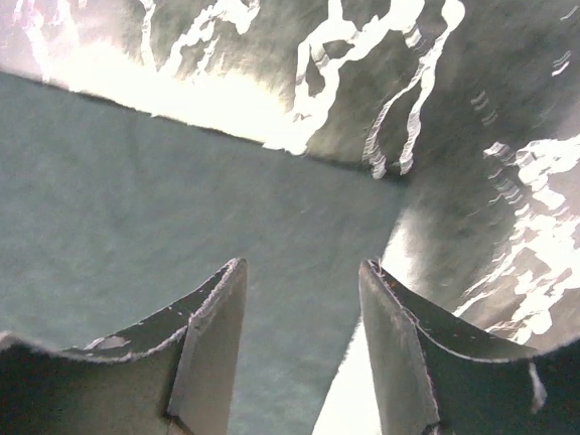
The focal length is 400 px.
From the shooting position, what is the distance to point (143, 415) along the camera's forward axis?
2.36 inches

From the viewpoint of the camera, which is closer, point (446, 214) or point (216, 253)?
point (446, 214)

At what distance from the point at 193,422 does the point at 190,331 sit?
0.02 m

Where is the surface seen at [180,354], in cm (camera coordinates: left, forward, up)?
(2.0, 7.3, -2.5)

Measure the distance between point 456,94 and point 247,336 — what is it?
0.17 meters

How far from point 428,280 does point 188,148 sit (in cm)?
13.8

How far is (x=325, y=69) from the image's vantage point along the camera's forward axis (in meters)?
0.17

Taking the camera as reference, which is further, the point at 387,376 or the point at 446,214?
the point at 446,214

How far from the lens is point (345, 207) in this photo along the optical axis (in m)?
0.19

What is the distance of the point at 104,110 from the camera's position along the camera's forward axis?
20.9cm

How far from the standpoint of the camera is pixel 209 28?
178mm

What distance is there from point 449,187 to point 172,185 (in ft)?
0.46

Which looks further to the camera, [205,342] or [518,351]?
[205,342]

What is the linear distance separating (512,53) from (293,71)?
3.51 inches

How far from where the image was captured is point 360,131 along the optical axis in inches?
6.94

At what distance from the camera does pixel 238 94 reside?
7.31 inches

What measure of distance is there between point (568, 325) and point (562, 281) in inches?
0.97

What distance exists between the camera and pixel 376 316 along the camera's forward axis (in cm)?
11.4

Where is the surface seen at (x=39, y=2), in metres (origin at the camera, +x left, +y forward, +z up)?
(0.123, 0.196, 0.106)

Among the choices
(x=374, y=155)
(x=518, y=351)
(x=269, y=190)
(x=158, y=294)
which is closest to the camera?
(x=518, y=351)

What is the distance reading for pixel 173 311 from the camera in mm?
95

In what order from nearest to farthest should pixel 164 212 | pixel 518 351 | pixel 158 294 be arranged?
pixel 518 351 < pixel 164 212 < pixel 158 294

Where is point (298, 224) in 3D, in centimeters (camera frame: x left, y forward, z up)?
(-0.5, 20.2, -0.3)
